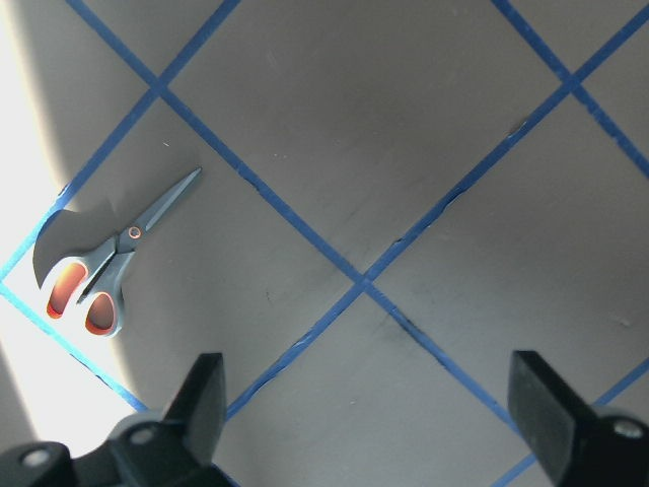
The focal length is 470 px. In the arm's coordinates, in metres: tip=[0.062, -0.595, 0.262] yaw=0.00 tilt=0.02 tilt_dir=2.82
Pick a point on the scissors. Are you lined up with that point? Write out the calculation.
Scissors: pixel (86, 279)
Where the gripper would land: (358, 228)
Error right in the picture ≈ -0.239 m
Error up in the picture ≈ -0.042 m
Picture right, in the arm's axes = (cos(yaw), sin(yaw)) = (cos(0.00), sin(0.00)) = (1.000, 0.000)
Picture up, in the arm's axes = (-sin(yaw), cos(yaw)) = (0.000, 1.000)
Move = error right × picture right + error up × picture up = -0.239 × (1.000, 0.000) + (-0.042) × (0.000, 1.000) = (-0.239, -0.042) m
Goal = tip + move = (0.062, -0.595) + (-0.239, -0.042) = (-0.177, -0.637) m
Length of the move = √((-0.239)² + (-0.042)²) = 0.243 m
Lined up (within 0.02 m)? 0.243 ≥ 0.02, so no
